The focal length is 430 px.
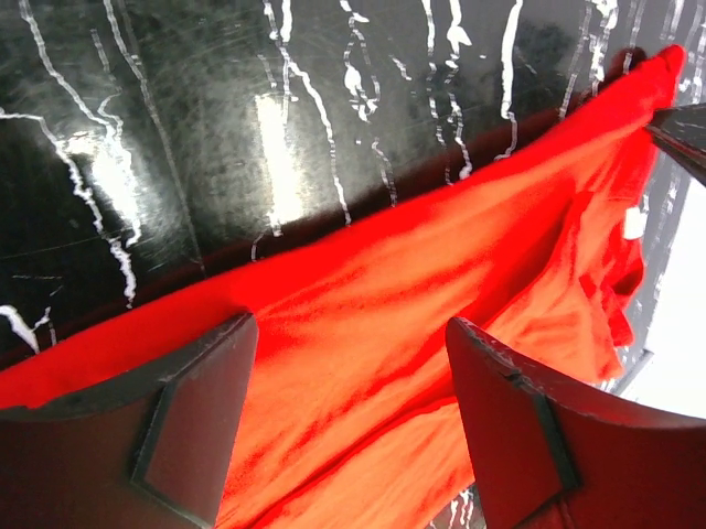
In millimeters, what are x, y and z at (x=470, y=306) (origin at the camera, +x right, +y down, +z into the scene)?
(63, 21, 234)

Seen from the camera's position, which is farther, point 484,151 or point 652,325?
point 652,325

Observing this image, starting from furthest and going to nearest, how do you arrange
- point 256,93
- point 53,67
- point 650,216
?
point 650,216 > point 256,93 > point 53,67

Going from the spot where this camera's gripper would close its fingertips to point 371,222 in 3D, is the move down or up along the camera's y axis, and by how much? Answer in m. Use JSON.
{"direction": "up", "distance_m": 0.037}

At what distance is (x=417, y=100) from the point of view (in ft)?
0.560

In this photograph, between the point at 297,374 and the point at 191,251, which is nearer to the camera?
the point at 191,251

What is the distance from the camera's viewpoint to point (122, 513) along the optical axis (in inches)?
2.73

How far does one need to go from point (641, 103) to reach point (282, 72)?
24.7cm

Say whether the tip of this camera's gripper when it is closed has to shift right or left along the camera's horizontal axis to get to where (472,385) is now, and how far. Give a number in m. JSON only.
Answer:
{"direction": "right", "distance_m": 0.034}

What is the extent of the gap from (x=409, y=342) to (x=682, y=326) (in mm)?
567

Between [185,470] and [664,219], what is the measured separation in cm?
50.0

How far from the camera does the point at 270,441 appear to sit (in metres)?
0.173

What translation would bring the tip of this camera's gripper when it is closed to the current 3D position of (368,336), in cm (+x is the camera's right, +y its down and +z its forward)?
(0.8, 1.1, 4.2)

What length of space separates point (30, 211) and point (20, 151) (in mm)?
14

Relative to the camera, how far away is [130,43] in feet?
0.343

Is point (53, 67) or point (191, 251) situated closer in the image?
point (53, 67)

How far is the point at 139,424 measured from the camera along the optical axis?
0.070 metres

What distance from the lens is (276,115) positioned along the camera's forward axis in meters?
0.135

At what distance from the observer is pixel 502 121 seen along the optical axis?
21.0 cm

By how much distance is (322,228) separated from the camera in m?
0.162

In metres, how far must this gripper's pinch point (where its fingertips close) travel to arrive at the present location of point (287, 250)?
0.034

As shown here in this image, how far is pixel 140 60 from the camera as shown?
107 millimetres

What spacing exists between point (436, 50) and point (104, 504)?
174 millimetres

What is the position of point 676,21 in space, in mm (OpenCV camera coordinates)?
(225, -173, 298)

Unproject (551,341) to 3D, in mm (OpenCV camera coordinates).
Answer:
(139, 51, 302)

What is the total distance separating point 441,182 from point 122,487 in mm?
168

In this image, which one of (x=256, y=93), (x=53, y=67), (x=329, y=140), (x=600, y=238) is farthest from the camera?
(x=600, y=238)
